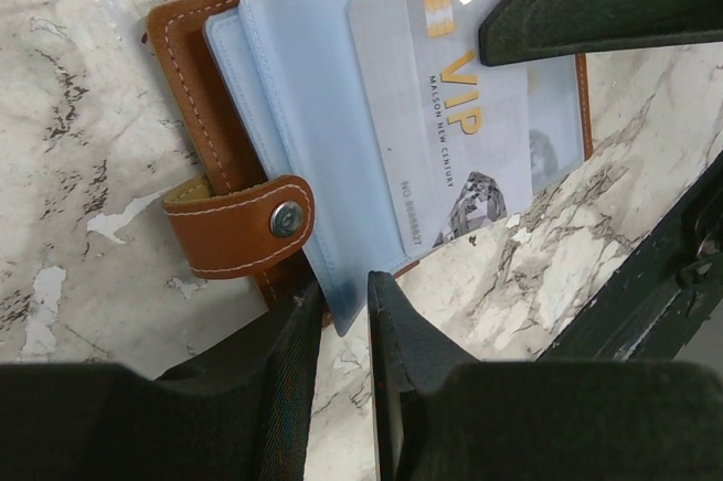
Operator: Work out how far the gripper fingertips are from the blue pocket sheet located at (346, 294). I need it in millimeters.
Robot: 4 millimeters
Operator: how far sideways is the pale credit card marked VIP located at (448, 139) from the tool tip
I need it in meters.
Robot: 0.034 meters right
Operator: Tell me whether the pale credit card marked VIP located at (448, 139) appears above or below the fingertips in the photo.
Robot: above
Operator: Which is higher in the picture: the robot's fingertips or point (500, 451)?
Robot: the robot's fingertips
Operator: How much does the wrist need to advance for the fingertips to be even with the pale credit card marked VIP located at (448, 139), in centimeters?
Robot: 3.9 centimeters
